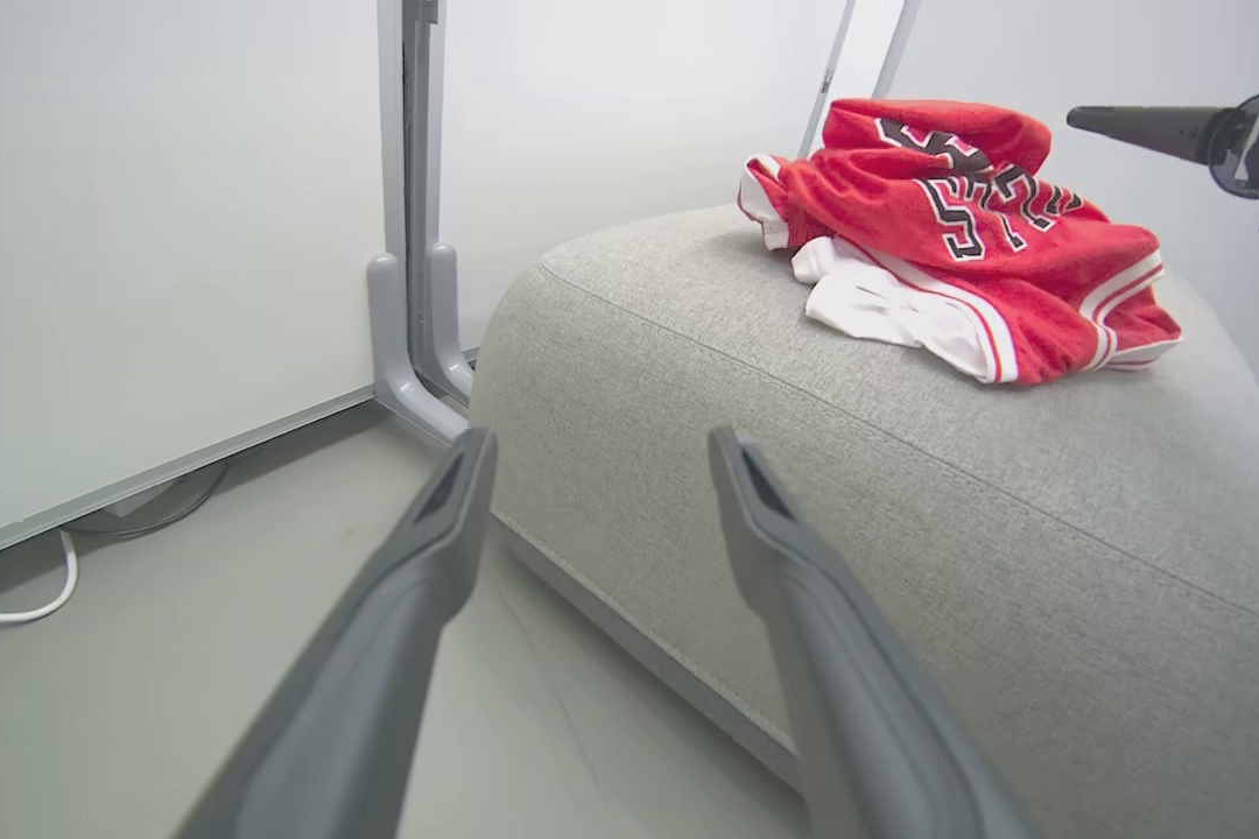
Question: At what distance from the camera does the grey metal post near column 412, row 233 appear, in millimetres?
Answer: 649mm.

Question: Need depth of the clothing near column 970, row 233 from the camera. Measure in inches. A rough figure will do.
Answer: 13in.

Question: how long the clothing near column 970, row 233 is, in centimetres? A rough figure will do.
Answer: 28cm.

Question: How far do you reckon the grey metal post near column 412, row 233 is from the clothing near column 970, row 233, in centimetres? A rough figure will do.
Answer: 55cm.

